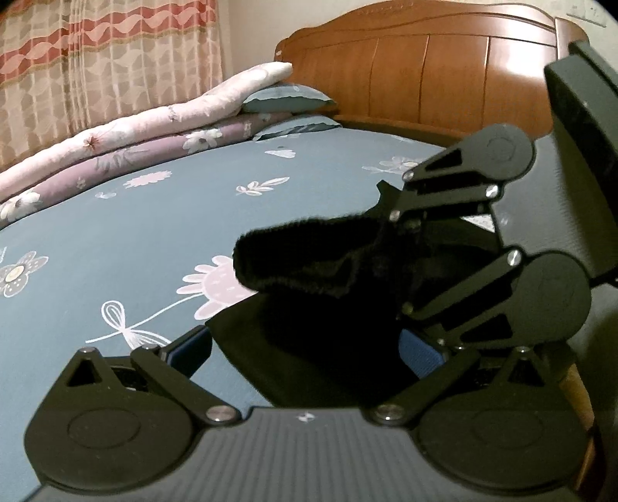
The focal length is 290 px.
1. What depth would a depth sensor at the camera report for the blue flowered bed sheet near [115, 239], in centimeters? Answer in a sentence.
Its depth is about 40.0 cm.
2. the depth at the wooden headboard near [425, 69], in centimeters? Tell me briefly.
83.5 cm or so.
3. depth of the point at [302, 31]
(Unit: centimeters) Answer in a sentence.
Its depth is about 133.6 cm.
